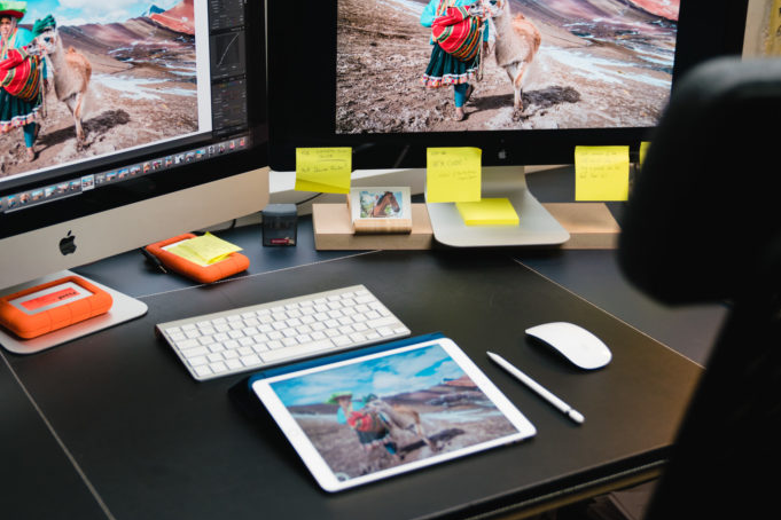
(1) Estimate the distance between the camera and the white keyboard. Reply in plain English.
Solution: The camera is 1.80 metres from the white keyboard.
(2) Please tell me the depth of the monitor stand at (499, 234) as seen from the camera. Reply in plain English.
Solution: Close to 2.04 metres.
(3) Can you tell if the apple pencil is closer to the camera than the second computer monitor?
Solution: Yes
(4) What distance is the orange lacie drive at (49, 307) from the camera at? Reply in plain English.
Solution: Estimated at 1.83 metres.
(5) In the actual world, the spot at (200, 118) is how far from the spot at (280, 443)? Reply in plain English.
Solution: roughly 0.46 metres
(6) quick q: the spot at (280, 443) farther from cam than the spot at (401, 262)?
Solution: No
